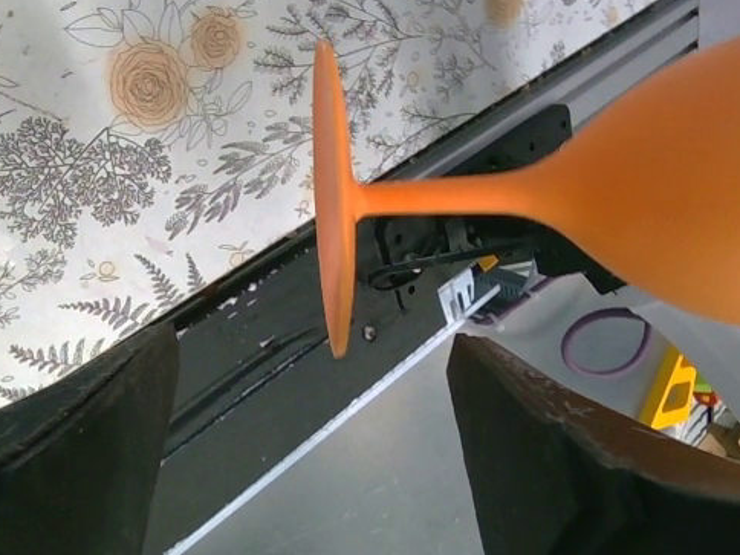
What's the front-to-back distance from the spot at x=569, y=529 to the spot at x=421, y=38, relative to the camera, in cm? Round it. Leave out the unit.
33
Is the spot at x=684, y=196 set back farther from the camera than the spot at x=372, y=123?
No
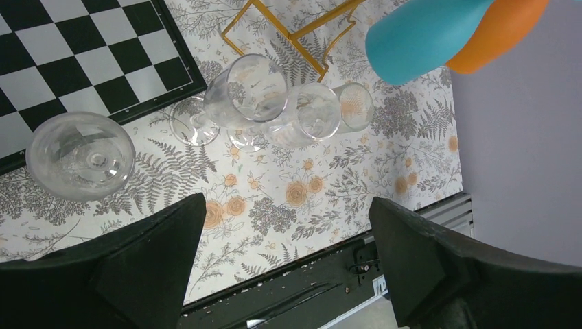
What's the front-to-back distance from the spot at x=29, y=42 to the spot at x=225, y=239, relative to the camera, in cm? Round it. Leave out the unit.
13
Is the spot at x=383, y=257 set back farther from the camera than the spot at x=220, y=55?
No
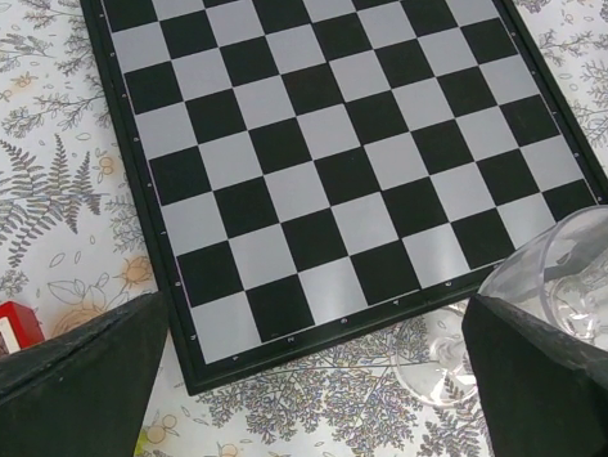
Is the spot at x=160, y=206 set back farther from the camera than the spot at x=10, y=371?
Yes
